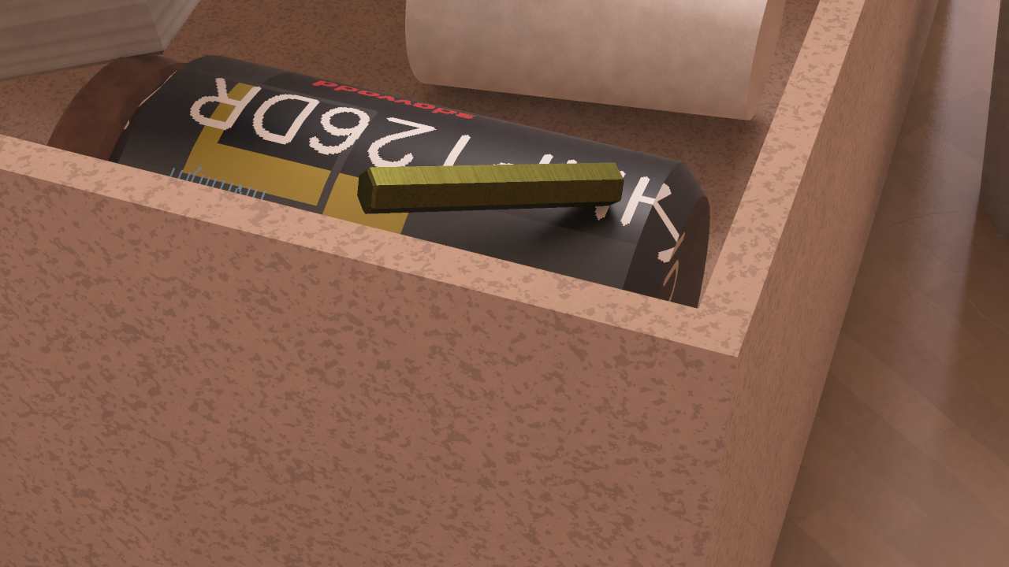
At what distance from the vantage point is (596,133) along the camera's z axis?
47.9 centimetres

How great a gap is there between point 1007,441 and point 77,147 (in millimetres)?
226

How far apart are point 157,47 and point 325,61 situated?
5.31 inches

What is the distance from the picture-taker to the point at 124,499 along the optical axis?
0.238 meters

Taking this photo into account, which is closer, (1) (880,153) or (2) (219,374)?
(2) (219,374)

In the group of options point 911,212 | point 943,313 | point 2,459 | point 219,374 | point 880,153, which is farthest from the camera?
point 911,212

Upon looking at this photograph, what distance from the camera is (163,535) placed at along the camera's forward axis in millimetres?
240

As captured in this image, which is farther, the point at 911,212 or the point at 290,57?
the point at 290,57

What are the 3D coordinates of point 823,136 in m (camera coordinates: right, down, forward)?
(0.042, -0.019, 0.218)

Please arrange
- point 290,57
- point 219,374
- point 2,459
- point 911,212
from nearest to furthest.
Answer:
point 219,374, point 2,459, point 911,212, point 290,57

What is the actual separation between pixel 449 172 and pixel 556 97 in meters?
0.167

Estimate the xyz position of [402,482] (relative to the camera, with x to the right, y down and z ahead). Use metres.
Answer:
(-0.013, 0.025, 0.213)

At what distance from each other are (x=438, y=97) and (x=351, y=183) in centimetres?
15.8

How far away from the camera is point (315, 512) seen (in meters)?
0.224

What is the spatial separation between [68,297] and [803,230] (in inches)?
3.81

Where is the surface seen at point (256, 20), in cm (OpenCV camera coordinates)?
(-7.7, -8.2, 51.8)

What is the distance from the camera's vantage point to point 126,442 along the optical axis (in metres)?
0.228

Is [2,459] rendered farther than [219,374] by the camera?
Yes

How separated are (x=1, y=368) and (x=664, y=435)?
0.094 metres

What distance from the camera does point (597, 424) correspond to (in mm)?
193

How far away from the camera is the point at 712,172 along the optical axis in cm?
46.7

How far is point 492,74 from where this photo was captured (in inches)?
18.23

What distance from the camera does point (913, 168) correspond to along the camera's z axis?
1.565 ft
